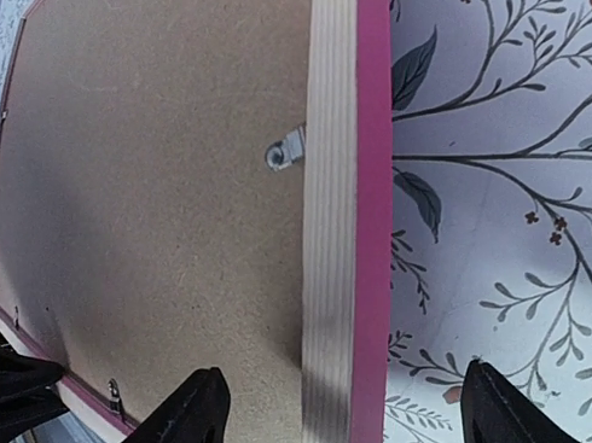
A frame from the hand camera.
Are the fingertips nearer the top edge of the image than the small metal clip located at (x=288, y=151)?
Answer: No
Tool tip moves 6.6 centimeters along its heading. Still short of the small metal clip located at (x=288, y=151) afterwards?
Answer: No
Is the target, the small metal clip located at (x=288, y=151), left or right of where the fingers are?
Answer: left
